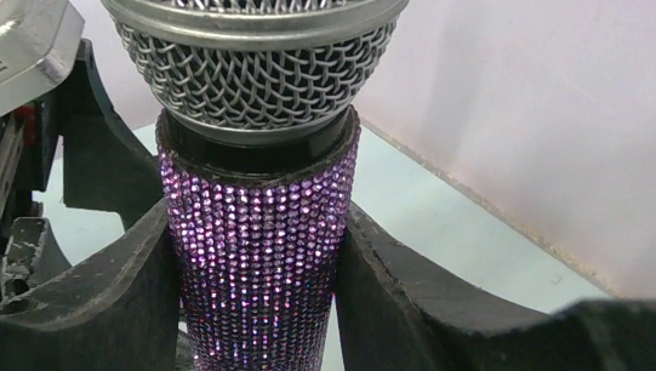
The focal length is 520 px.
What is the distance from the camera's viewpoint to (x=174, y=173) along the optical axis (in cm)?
9.5

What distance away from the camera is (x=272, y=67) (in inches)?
2.82

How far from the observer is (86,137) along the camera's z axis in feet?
0.817

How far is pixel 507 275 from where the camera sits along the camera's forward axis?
1.980ft

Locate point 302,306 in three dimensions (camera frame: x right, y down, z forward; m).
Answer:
(-0.006, 0.027, 0.119)

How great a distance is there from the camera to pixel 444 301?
0.263 ft

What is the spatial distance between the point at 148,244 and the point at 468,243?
569mm

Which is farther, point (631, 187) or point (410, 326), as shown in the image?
point (631, 187)

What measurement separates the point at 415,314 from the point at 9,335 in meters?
0.052

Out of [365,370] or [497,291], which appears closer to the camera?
[365,370]

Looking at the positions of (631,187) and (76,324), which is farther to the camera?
(631,187)

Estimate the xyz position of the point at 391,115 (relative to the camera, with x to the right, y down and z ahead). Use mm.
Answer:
(90, -103, 779)

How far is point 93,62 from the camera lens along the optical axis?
0.233 m

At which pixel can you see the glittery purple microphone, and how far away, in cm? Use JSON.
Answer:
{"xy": [260, 255], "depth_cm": 10.2}

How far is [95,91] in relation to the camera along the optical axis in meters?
0.234

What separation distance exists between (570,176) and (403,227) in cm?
18.8

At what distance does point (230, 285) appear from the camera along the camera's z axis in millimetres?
109

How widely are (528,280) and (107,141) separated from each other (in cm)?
49.0
